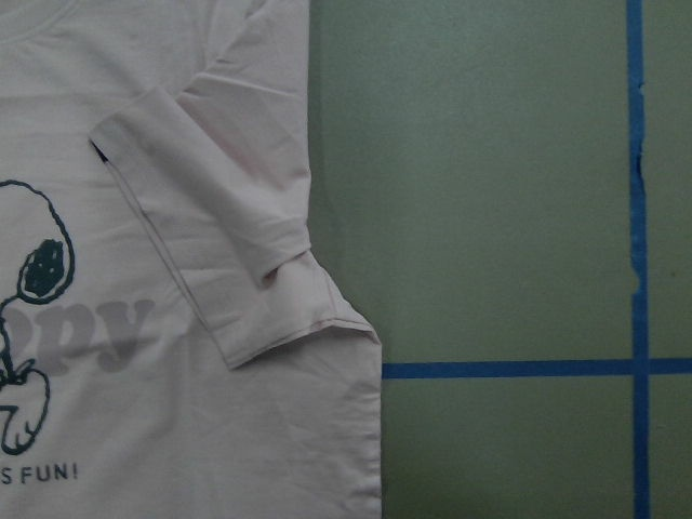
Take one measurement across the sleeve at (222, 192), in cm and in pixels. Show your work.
True size ≈ 18.0 cm
Edge pixels: (200, 73), (252, 356)
Size in the image = √((252 - 200)² + (356 - 73)²) = 288 px
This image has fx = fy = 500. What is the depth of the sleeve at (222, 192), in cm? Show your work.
Depth = focal length × true size / size in the image = 500 × 18.0 / 288 = 31.2 cm
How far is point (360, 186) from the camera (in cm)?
31.3
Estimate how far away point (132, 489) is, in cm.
30.3
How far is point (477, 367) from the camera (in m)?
0.31
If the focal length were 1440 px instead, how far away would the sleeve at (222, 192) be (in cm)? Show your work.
Depth = focal length × true size / size in the image = 1440 × 18.0 / 288 = 90.0 cm
